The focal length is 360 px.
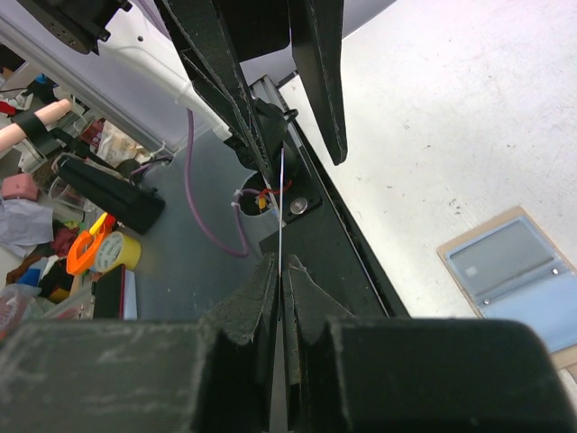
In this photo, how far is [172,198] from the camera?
0.756m

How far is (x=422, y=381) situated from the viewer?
0.031 meters

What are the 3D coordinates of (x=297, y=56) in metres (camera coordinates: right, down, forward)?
(0.006, -0.081, 0.181)

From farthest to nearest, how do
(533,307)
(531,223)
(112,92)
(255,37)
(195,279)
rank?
(112,92) → (195,279) → (531,223) → (533,307) → (255,37)

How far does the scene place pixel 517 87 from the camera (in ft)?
1.545

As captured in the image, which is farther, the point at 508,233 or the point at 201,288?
the point at 201,288

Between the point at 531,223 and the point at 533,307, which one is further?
the point at 531,223

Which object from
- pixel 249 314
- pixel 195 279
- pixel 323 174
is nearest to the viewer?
pixel 249 314

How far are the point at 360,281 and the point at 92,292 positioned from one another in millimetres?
551

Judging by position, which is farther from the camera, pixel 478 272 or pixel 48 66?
pixel 48 66

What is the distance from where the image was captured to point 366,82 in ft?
2.043

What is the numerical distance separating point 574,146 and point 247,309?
477mm

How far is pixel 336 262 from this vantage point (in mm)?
494

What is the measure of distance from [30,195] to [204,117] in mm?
2407

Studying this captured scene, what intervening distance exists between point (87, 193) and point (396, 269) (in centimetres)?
56.9

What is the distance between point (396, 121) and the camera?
550mm

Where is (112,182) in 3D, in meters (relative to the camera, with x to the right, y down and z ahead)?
(-0.341, -0.064, 0.691)

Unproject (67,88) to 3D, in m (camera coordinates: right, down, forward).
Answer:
(-0.415, -0.239, 0.664)

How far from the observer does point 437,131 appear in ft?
1.654

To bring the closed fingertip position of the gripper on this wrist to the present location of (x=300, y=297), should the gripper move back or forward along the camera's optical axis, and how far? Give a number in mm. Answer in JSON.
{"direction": "back", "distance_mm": 56}

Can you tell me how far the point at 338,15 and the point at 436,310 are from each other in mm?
352

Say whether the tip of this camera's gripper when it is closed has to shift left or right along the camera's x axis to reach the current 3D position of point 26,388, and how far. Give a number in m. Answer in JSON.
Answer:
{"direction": "left", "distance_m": 0.019}

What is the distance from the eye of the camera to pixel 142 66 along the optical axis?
1.444 ft

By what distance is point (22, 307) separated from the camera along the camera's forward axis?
2.074 m

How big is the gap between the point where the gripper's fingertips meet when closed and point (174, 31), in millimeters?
113

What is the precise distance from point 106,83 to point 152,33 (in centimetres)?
32.6

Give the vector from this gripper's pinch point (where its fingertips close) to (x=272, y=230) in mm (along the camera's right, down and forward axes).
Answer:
(-20, 6, 430)
